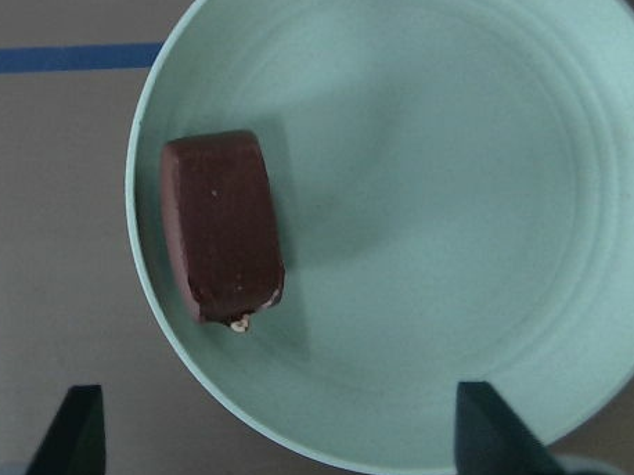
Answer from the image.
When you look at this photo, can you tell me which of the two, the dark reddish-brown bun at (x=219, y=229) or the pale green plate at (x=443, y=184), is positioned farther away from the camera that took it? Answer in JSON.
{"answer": "pale green plate"}

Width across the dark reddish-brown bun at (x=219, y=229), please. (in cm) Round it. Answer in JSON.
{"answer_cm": 4}

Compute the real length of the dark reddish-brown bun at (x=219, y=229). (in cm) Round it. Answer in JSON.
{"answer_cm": 7}

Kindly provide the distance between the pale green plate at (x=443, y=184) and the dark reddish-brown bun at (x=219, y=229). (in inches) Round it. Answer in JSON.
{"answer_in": 4}

